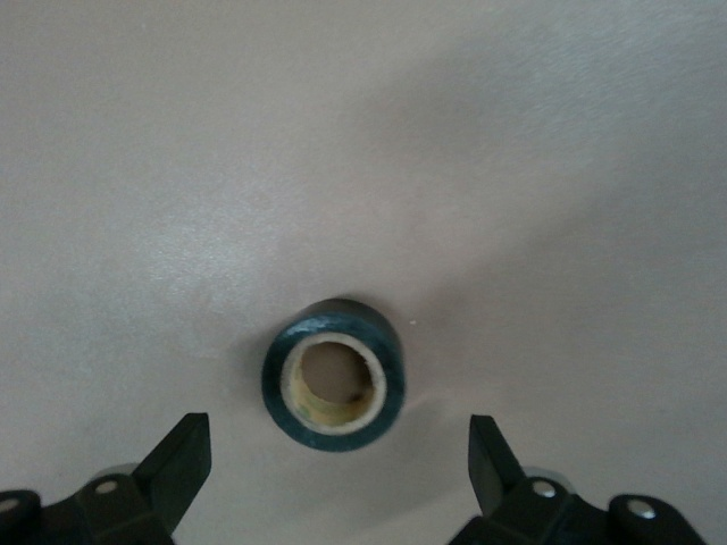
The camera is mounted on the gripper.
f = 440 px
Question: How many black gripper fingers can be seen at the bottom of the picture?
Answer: There are two gripper fingers.

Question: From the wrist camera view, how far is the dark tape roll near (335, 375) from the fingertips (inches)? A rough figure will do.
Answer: 1

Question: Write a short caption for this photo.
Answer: Tape roll between gripper fingers

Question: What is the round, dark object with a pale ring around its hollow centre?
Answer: A roll of tape

